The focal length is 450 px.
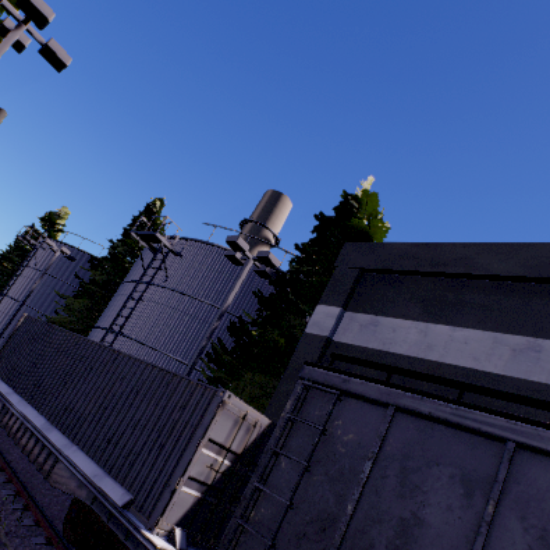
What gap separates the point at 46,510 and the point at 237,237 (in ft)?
33.4

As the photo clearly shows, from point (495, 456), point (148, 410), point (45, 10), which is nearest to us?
point (495, 456)

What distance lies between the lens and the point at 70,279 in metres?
35.8

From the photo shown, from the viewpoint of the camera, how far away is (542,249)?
1127 centimetres

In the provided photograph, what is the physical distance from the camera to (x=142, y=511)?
7.26 m

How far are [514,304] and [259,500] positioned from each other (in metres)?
8.25

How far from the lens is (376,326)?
1285cm

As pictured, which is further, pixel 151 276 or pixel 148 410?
pixel 151 276

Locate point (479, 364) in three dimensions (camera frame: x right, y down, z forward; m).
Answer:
(4.71, 2.14, 10.60)

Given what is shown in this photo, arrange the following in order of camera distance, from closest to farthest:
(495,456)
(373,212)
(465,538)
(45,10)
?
(465,538)
(495,456)
(45,10)
(373,212)

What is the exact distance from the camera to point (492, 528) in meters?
4.25

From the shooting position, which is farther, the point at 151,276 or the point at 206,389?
the point at 151,276

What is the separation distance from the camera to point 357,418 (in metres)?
5.73

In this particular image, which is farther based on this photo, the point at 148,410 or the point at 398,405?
the point at 148,410

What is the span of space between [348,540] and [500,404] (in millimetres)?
6388

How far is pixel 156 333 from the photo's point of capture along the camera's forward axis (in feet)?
69.4

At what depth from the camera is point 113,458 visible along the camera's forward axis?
27.8ft

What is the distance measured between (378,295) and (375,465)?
8621mm

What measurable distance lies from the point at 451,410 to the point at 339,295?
901cm

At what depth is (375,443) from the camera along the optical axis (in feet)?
17.5

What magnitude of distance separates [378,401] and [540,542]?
2.14 meters

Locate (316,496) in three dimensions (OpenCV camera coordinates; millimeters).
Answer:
(509, 2786, 5358)

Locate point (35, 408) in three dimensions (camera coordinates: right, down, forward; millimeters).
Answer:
(-6720, 3768, 11641)
